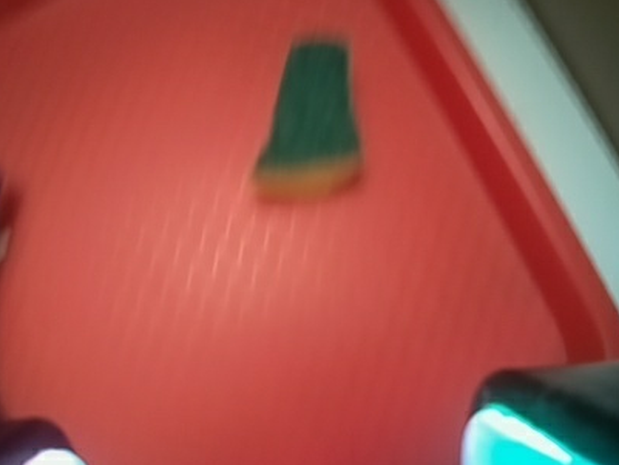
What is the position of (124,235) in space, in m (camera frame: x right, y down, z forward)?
(-0.078, 0.001, 0.212)

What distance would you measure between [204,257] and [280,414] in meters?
0.071

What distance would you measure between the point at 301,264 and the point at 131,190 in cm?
7.9

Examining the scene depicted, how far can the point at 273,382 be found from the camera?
0.201m

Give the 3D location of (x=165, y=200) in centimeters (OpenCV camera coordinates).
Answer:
(-6.1, -1.4, 21.5)

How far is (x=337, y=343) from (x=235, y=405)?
4.8 centimetres

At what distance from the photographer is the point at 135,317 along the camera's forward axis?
20.5 cm

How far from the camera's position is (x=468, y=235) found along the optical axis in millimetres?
214

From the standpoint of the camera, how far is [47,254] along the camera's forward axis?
0.210 m

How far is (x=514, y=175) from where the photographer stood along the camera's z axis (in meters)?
0.207

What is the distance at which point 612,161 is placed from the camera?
23.6 cm

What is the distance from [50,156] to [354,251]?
5.47 inches

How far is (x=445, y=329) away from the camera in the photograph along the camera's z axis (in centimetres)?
20.7

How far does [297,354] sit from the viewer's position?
0.668 ft

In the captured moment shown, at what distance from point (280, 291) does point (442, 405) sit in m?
0.079

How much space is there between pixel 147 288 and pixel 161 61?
101 mm

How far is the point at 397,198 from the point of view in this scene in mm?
217

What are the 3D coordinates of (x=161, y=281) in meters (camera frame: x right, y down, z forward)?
(-0.062, 0.020, 0.208)
